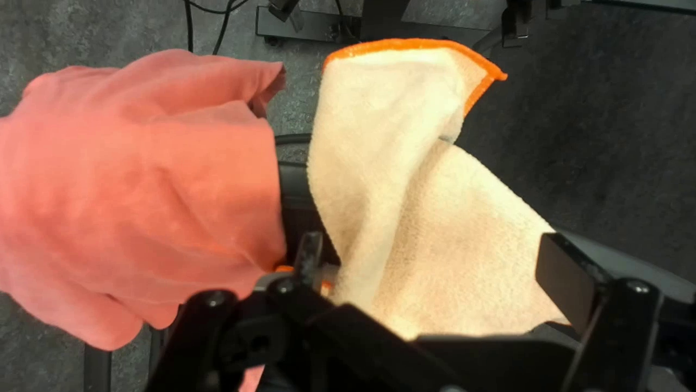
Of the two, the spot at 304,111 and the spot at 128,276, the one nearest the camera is the spot at 128,276.
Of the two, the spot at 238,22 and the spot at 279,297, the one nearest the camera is the spot at 279,297.
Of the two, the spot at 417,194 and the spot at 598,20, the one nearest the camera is the spot at 417,194.
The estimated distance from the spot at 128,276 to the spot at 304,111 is 96.8 centimetres.
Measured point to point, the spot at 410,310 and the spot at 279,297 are 9.7 centimetres apart.
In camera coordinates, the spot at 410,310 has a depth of 19.1 centimetres.
